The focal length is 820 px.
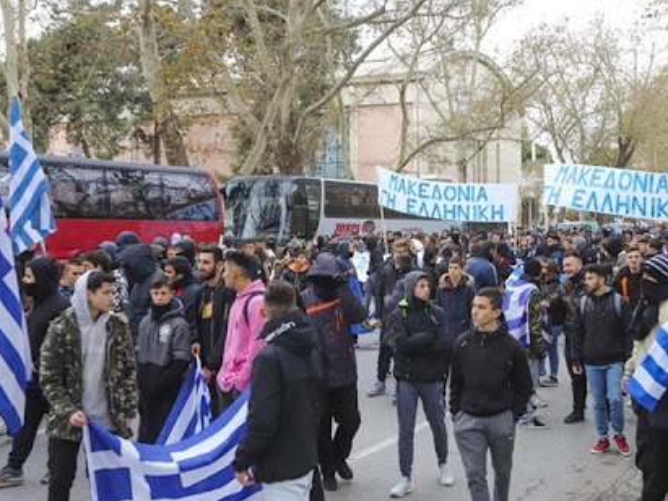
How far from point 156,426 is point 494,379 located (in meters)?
2.48

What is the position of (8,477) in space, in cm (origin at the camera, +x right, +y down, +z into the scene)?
(-252, 176, 661)

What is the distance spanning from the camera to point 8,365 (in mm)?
5480

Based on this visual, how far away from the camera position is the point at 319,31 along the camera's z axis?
21.6 meters

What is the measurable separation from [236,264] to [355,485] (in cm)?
211

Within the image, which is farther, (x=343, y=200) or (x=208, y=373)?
(x=343, y=200)

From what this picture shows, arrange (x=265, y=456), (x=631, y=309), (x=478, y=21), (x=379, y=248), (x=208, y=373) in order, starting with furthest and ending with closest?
(x=478, y=21)
(x=379, y=248)
(x=631, y=309)
(x=208, y=373)
(x=265, y=456)

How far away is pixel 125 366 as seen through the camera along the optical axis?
5207 millimetres

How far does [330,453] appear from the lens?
20.4ft

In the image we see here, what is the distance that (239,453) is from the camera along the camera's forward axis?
159 inches

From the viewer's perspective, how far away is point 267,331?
13.9ft

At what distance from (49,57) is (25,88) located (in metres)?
8.26

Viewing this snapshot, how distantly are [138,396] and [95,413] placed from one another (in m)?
0.67

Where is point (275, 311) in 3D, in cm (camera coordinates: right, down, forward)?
(-30, 31, 427)

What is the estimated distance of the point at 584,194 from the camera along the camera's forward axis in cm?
1524

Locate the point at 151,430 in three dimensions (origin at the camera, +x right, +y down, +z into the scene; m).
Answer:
(-1.30, 1.28, 6.00)

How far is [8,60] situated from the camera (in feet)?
65.4

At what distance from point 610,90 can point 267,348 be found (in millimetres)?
39381

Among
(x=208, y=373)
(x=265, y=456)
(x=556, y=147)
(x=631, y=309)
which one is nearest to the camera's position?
(x=265, y=456)

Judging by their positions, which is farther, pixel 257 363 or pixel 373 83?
pixel 373 83

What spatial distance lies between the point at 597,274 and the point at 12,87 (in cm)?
1648

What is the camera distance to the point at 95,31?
24.3 m

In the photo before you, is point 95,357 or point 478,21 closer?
point 95,357
